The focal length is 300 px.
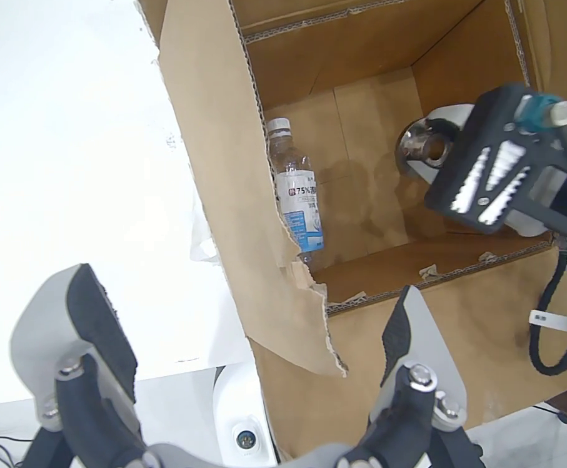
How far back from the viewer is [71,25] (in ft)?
1.197

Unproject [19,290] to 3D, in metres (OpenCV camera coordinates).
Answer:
(-0.364, 0.074, 0.361)

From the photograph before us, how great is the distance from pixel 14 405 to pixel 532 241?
4.819 ft

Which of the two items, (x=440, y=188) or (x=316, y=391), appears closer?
(x=440, y=188)

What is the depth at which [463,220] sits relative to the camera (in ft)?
0.544

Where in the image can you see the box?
(215, 132)

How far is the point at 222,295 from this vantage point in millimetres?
404

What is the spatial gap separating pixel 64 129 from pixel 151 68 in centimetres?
13.6

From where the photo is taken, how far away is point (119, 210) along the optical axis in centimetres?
38.0

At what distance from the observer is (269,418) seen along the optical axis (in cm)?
22.6

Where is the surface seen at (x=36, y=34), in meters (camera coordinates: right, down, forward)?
(-0.310, -0.256, 0.358)

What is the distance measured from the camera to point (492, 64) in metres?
0.310

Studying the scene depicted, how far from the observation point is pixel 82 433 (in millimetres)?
56

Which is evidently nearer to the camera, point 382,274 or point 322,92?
point 382,274

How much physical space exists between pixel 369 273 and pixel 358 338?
105mm

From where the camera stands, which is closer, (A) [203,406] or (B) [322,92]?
(B) [322,92]

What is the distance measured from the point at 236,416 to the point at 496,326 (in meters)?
0.637

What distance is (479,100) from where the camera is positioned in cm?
18.3

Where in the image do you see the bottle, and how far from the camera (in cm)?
(297, 203), 34.5 cm
